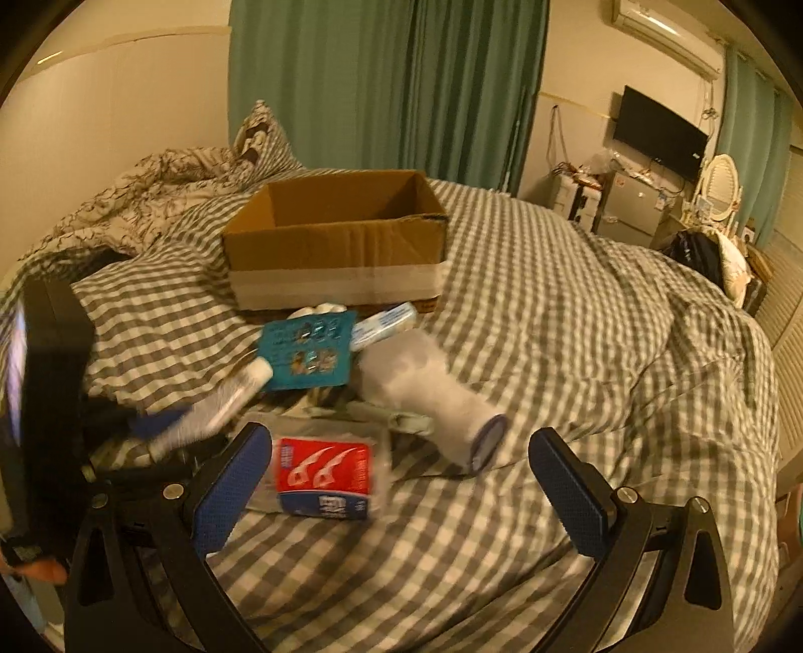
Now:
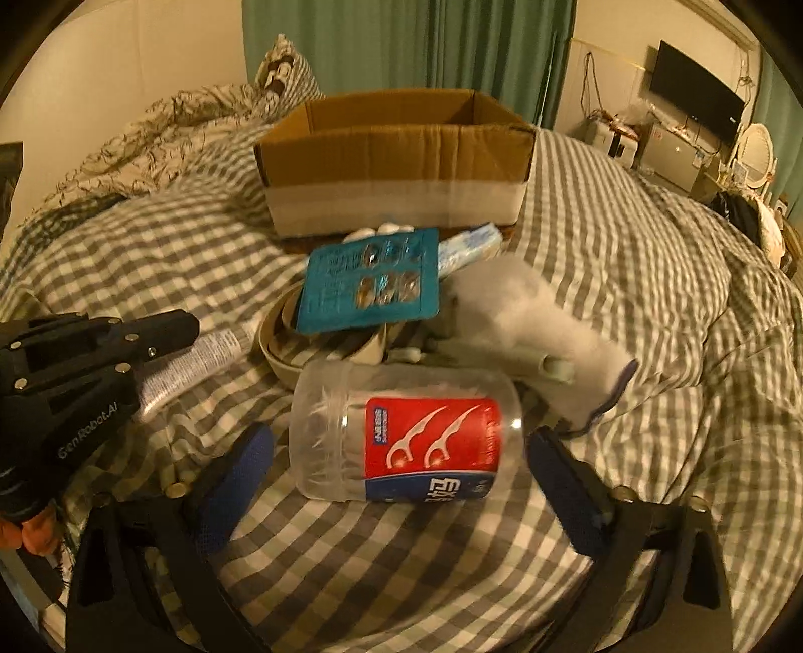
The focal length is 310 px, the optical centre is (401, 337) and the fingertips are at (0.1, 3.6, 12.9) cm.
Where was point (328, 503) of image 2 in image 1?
[263, 515]
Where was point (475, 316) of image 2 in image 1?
[372, 383]
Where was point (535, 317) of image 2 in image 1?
[418, 383]
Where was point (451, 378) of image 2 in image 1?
[348, 429]
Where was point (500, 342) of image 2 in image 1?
[389, 403]
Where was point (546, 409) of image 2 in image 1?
[439, 457]
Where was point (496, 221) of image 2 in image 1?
[416, 298]
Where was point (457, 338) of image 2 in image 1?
[360, 400]
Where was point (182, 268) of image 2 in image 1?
[163, 331]
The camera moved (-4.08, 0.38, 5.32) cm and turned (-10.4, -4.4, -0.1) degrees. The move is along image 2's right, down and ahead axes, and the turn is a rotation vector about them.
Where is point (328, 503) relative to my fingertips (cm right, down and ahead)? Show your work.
Match in image 1: (263, 515)
Lens distortion: too large to triangulate
Estimated depth ≈ 12.5 cm
Right of the camera ≈ -3.4 cm
Down from the camera ≈ 7.6 cm
From the fingertips = (right, down, depth) - fingertips = (-3.4, 7.6, 12.5) - (0.1, 3.6, 12.9) = (-3.5, 4.0, -0.4) cm
Between the fingers? no
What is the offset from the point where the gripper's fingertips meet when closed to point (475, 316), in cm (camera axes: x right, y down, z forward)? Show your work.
Match in image 1: (372, 383)
Lens distortion: small
Corrected for the turn = (372, 383) rotated by (10.4, 4.4, 0.1) degrees = (396, 326)
Parallax in x = 396 - 475 = -79 px
Pixels from centre = 396 - 401 = -5 px
Depth = (focal length · move right - pixels from centre · move ahead) / parallax = (310 · (-4.08) - (-5) · 5.32) / (-79) = (-1264.8 - (-26.6)) / (-79) = -1238.2 / (-79) = 15.7 cm
Right of the camera = (x - centre x) · depth / focal length = (475 - 401) · 15.7 / 310 = 3.7 cm
Down from the camera = (y - centre y) · depth / focal length = (316 - 337) · 15.7 / 310 = -1.1 cm
From the fingertips = (right, down, depth) - fingertips = (3.7, -1.1, 15.7) - (0.1, 3.6, 12.9) = (3.6, -4.7, 2.8) cm
Between the fingers? no
